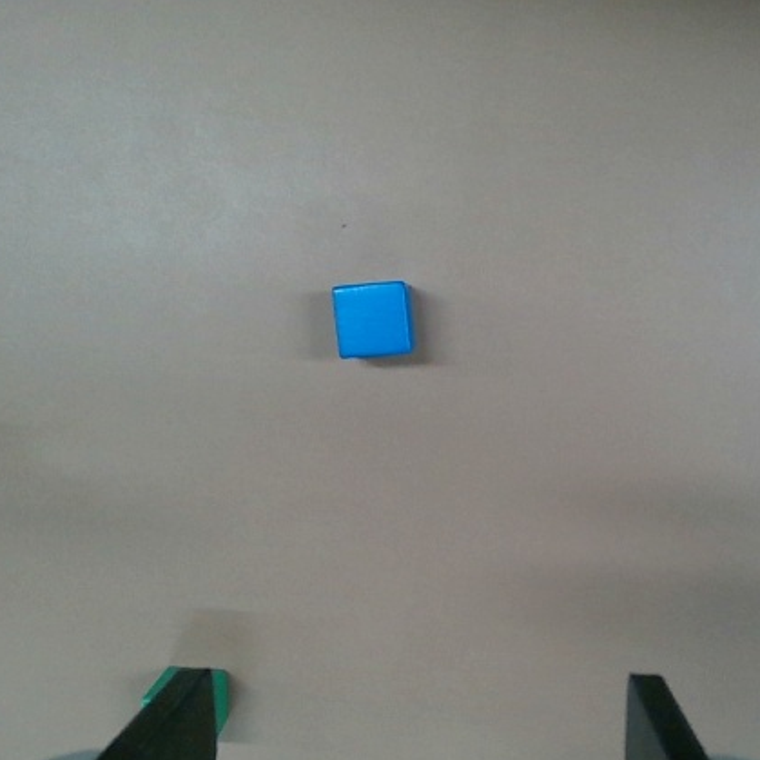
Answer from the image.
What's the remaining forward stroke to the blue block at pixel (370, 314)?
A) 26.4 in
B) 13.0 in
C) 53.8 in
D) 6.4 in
B
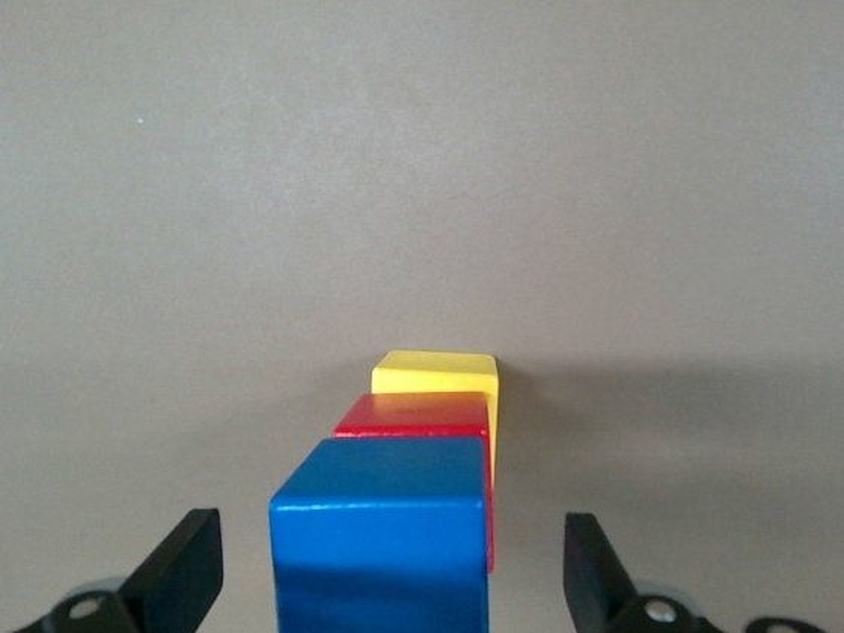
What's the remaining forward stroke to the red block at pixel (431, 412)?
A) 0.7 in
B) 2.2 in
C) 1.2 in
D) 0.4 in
C
